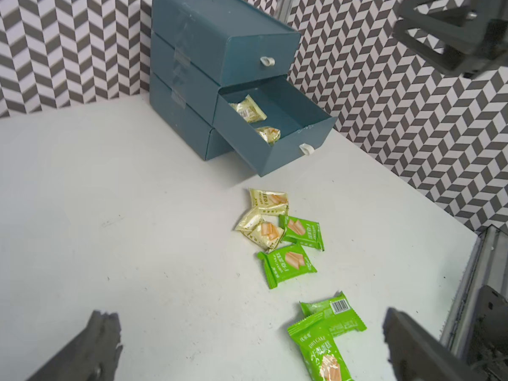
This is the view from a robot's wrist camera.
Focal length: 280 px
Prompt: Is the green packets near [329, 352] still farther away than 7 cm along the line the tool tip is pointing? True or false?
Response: true

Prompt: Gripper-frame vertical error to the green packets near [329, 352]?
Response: down by 26.1 cm

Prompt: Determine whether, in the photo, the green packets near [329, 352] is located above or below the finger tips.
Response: below

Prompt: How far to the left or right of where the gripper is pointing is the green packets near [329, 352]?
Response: right by 11.3 cm

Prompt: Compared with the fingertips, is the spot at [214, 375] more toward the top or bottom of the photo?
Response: bottom

